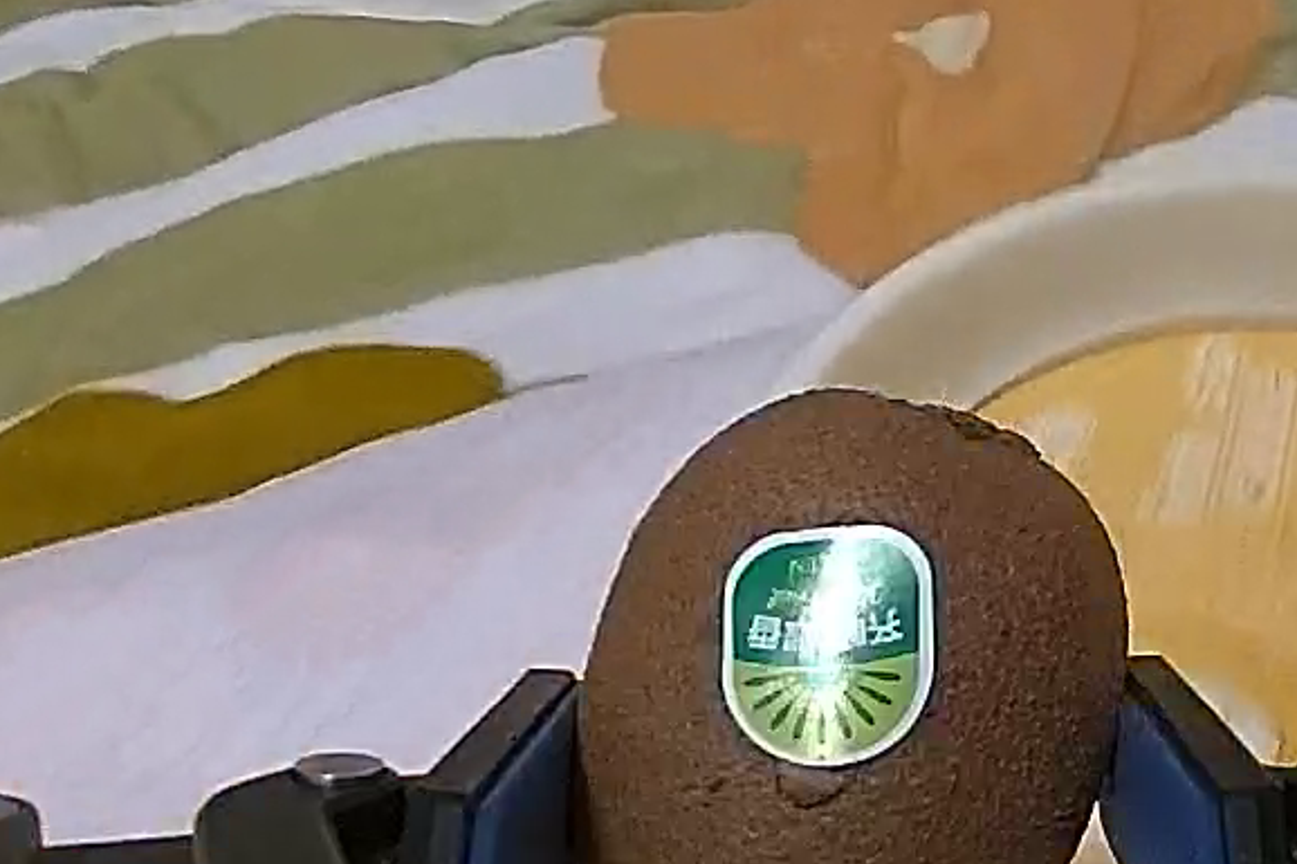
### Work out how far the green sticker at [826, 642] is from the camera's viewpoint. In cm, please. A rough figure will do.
13 cm

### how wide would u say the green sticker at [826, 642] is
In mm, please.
17 mm

